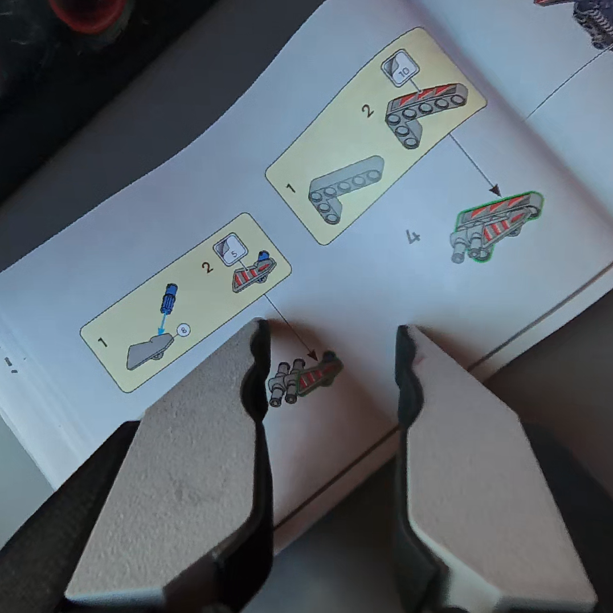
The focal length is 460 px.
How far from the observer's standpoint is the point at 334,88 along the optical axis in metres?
0.174

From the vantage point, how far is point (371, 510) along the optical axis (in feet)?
0.459

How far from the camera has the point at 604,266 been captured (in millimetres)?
147

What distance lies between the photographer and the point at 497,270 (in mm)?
152

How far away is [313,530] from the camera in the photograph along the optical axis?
13.9 cm

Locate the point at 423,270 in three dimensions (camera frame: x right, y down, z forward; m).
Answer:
(0.041, -0.010, 0.155)

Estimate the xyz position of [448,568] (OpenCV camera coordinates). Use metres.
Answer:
(0.021, 0.038, 0.060)

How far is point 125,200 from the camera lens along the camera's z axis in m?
0.170

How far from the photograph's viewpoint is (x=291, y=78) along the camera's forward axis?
17.9cm

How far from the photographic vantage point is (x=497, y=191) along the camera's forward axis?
0.158 m

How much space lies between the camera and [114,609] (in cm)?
5.8

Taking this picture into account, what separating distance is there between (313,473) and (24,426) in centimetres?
9.5

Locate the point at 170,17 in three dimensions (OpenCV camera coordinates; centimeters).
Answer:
(-4.5, -9.6, 17.8)
